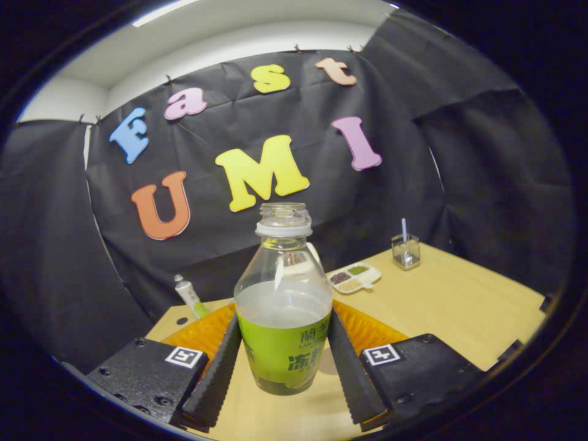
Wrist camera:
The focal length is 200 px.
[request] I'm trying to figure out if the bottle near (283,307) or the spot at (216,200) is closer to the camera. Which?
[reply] the bottle near (283,307)
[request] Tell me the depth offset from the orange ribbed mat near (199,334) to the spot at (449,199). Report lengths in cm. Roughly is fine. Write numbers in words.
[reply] seventy-one centimetres
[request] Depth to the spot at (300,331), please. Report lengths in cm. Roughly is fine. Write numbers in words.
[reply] nine centimetres
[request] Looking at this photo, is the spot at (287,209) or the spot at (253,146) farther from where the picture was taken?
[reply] the spot at (253,146)
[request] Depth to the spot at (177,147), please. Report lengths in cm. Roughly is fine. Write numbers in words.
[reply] seventy-one centimetres
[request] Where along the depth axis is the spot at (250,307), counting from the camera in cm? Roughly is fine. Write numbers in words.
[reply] ten centimetres
